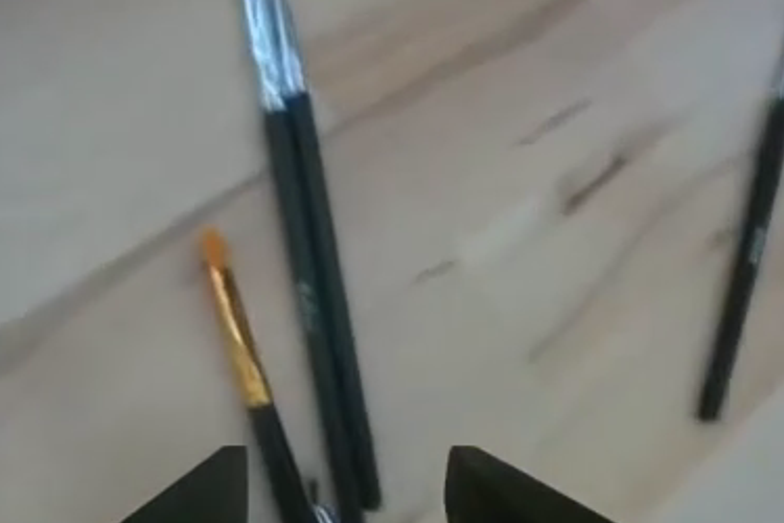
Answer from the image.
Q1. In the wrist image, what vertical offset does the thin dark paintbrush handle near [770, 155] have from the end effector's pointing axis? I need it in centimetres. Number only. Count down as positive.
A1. -4

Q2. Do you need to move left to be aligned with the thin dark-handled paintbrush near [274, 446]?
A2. Yes

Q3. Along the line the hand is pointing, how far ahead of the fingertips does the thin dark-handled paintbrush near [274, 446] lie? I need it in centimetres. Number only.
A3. 5

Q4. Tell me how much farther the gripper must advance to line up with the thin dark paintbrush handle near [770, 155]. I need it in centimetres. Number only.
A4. 12

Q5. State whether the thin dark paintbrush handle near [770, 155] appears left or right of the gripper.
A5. right

